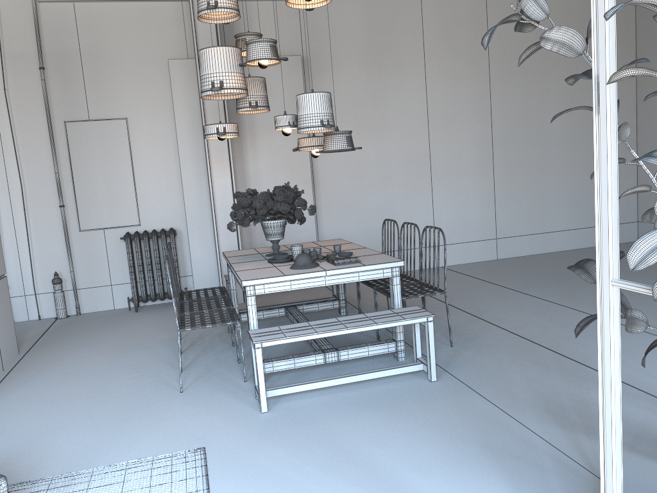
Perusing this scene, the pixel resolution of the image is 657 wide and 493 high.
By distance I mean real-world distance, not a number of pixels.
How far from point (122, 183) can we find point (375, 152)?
3336 millimetres

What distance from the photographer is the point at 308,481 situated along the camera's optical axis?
2.81 meters

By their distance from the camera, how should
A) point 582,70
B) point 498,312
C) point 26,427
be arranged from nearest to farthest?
point 26,427 → point 498,312 → point 582,70

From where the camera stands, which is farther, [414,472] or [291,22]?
[291,22]

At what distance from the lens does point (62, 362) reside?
5130 mm

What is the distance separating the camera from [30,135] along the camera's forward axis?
6.75 metres

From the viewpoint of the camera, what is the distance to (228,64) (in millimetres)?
4782

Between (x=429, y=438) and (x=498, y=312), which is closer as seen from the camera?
(x=429, y=438)

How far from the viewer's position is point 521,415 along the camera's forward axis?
3347 mm

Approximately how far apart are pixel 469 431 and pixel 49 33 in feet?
21.1

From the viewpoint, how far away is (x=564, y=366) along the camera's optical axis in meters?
4.04

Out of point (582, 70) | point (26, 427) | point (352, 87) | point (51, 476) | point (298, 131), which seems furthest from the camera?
point (582, 70)

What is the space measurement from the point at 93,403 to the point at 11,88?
4.41 metres

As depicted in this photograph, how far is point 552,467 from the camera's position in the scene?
277 cm

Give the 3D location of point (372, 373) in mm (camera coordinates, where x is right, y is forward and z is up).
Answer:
(307, 3972, -889)

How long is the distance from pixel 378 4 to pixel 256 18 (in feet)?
5.51

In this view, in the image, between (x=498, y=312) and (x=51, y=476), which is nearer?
(x=51, y=476)

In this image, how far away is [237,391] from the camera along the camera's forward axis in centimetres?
408

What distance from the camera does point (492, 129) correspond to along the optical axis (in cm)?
826

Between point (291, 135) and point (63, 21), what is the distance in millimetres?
2983

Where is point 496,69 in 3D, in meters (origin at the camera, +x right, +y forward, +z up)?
(2.42, 8.18, 2.54)

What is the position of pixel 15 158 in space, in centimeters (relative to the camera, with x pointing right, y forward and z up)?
(-370, 673, 104)

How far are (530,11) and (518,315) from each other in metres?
4.05
